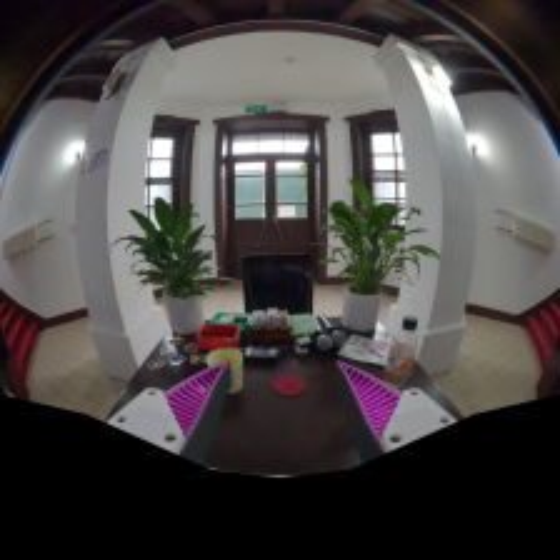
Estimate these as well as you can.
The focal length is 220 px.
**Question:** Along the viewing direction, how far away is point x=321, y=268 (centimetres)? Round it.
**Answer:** 372cm.

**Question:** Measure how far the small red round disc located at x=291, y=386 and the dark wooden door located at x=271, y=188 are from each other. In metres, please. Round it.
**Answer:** 3.69m.

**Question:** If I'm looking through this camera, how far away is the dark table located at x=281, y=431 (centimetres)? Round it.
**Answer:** 38cm.

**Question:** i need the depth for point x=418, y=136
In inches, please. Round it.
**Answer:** 40in.

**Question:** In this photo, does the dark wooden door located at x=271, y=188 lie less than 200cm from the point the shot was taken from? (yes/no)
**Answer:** No.

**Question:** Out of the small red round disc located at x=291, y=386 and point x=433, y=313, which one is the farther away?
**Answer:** Point x=433, y=313.

